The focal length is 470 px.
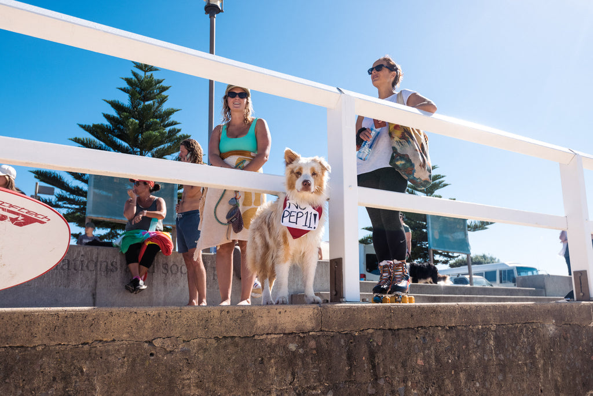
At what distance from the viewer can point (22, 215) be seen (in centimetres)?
167

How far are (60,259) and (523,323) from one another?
2.40 m

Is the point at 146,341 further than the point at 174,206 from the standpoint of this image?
No

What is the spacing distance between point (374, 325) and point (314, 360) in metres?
0.35

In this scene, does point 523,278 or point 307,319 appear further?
point 523,278

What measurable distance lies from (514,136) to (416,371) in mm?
1832

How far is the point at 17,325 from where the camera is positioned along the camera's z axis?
1.55m

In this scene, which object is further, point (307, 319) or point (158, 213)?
point (158, 213)

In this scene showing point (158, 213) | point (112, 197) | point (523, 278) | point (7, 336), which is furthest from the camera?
point (523, 278)

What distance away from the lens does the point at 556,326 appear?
2822 millimetres

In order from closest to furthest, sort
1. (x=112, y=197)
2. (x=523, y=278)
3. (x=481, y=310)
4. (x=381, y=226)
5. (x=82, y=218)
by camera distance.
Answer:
(x=481, y=310), (x=381, y=226), (x=112, y=197), (x=523, y=278), (x=82, y=218)

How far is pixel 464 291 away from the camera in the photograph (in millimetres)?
9617

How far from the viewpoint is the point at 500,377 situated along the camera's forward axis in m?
2.49

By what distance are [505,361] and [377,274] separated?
520 inches

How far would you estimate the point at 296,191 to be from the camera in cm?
257

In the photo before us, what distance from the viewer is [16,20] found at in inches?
74.1

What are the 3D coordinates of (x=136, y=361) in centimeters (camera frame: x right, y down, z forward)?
(-57, 59, 169)

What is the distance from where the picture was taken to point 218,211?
135 inches

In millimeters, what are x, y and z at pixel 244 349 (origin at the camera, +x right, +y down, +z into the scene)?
(-207, 606, 1879)

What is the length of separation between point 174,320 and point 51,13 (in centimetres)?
136

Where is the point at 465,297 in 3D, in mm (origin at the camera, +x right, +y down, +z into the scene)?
(2560, 1515, 7152)

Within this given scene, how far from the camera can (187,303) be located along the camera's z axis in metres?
5.53

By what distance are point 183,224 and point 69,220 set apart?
15522 millimetres
